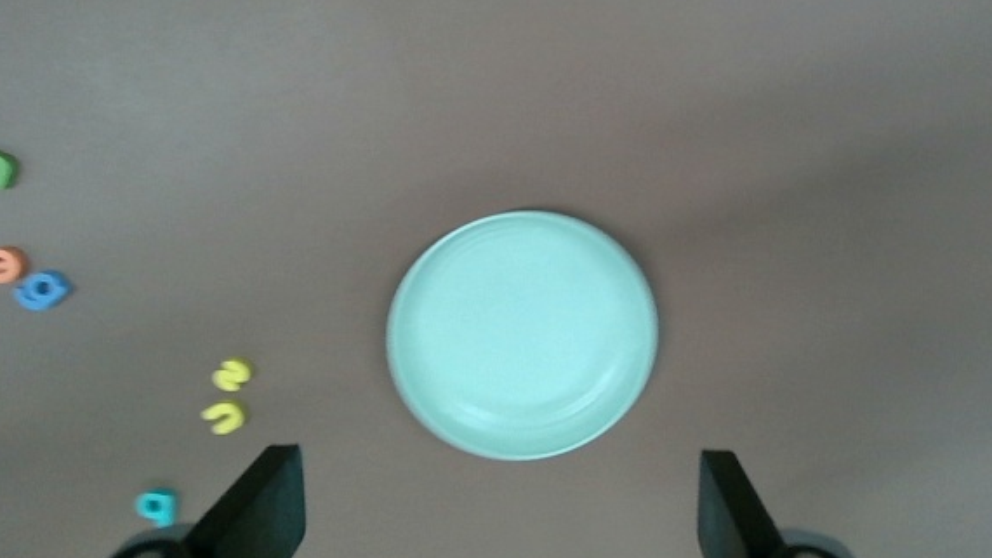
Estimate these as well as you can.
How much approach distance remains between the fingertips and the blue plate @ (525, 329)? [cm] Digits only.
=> 35.6
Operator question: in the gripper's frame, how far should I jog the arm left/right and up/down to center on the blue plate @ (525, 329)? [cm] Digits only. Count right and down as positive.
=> [-0.6, 6.7]
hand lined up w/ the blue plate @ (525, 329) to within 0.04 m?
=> no
